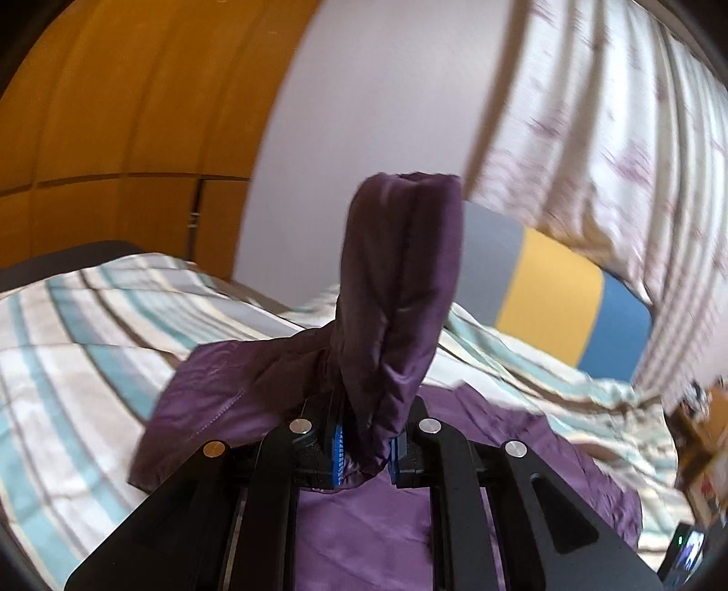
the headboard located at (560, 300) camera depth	81 cm.
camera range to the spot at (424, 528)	18 cm.
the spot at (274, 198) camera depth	139 cm.
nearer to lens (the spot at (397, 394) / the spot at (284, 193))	The spot at (397, 394).
